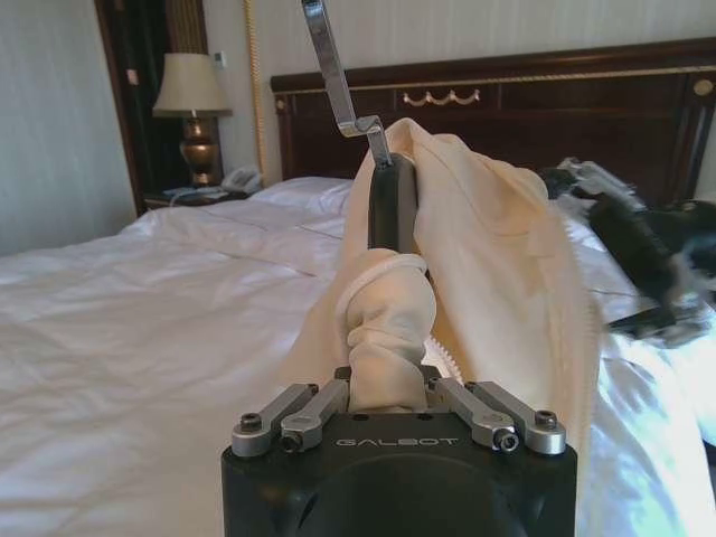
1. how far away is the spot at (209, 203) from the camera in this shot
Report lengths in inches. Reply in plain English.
Measured from the camera, the spot at (209, 203) is 89.3 in away.
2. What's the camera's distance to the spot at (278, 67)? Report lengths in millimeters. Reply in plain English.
The distance between the lens and the spot at (278, 67) is 2392 mm.
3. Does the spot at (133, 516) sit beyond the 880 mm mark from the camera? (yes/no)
no
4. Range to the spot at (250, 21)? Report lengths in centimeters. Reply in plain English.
From the viewpoint of this photo, the spot at (250, 21) is 240.0 cm away.
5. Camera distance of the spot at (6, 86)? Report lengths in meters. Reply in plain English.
From where the picture was taken, the spot at (6, 86) is about 2.838 m away.
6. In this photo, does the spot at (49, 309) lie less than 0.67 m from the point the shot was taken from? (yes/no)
no
